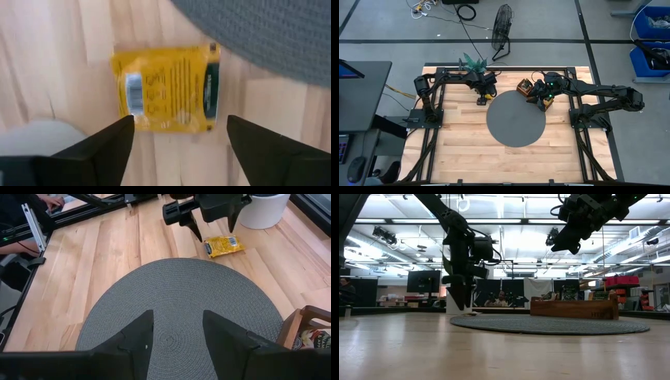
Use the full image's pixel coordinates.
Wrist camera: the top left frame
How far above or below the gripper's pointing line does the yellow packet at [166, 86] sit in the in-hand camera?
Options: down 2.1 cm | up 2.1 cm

up 2.1 cm

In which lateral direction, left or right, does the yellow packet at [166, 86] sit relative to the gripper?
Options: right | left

left

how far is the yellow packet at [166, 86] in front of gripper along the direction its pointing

1.3 cm

